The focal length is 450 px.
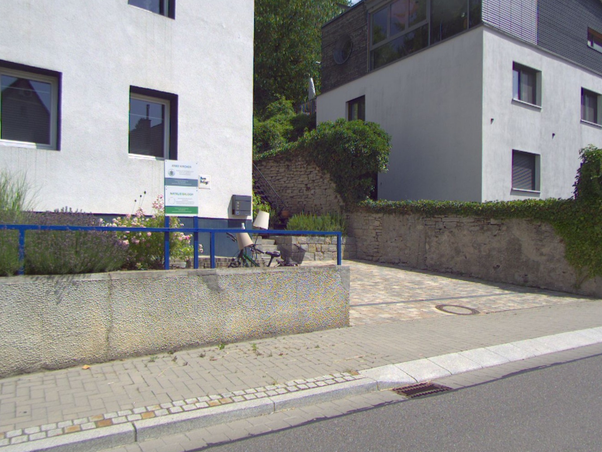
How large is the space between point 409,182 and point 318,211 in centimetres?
448

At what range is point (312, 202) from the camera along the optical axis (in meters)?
15.3

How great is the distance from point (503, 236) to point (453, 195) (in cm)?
365

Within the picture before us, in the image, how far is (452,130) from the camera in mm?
14972

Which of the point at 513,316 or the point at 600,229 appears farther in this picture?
the point at 600,229

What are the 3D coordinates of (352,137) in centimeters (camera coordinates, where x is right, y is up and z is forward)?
(157, 262, 1386)

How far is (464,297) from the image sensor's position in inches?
352

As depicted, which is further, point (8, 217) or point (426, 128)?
point (426, 128)

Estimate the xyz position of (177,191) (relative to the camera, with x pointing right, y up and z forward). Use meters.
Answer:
(-1.39, 0.38, 4.94)

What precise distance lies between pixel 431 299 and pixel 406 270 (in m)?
3.30

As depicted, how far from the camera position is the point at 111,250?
14.9 ft

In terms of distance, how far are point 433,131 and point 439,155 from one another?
2.82ft

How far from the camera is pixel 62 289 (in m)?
4.07

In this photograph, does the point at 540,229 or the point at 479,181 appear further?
the point at 479,181

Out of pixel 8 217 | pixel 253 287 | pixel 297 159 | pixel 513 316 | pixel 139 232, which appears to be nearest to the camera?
pixel 8 217

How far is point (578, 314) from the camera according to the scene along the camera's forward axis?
764 centimetres

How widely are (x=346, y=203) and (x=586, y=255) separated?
21.4 ft

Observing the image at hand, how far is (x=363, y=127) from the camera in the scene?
14014mm

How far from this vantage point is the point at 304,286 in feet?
19.5

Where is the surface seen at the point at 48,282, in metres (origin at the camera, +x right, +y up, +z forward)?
(-2.34, -0.51, 4.01)

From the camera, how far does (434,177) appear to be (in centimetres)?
1556

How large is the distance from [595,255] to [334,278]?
7255mm

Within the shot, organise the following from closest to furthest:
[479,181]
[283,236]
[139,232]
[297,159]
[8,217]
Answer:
[8,217], [139,232], [283,236], [479,181], [297,159]
